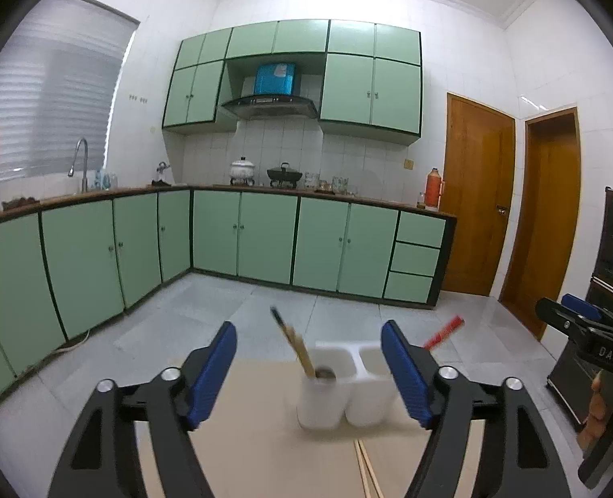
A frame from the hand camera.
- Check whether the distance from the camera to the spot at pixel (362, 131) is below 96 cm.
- No.
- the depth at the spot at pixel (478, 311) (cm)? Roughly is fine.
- It's roughly 184 cm from the lens.
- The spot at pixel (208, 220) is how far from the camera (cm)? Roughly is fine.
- That's 196 cm.
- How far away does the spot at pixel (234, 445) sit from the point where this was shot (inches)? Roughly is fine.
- I'd say 10 in.
